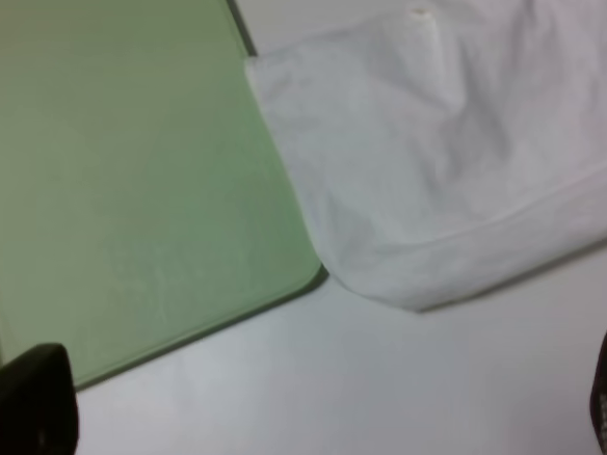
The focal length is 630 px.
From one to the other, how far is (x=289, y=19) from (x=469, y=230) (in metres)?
0.209

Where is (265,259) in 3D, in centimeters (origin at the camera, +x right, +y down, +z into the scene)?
(-2.7, 2.3, 44.7)

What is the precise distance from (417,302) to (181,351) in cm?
16.9

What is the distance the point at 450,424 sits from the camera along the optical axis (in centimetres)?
41.5

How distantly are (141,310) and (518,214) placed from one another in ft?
0.891

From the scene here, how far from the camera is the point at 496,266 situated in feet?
1.398

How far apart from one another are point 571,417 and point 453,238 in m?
0.338

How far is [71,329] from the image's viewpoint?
1.506 ft

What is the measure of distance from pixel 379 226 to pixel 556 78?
0.155 m

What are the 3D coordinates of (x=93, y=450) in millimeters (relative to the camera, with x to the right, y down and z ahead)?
(-32, 34, 98)

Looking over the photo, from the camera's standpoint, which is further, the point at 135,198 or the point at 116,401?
the point at 135,198

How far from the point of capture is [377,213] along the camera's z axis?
0.446m

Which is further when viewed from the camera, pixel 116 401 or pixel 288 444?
pixel 288 444

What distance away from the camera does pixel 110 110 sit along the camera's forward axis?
1.592ft

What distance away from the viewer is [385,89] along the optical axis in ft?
1.512

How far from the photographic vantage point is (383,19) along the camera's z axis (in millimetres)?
469

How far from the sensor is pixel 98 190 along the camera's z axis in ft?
1.558

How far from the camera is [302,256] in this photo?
0.443 m

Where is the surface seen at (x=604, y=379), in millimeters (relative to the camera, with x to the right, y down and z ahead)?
(48, 24, 101)

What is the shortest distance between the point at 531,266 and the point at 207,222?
0.745 feet
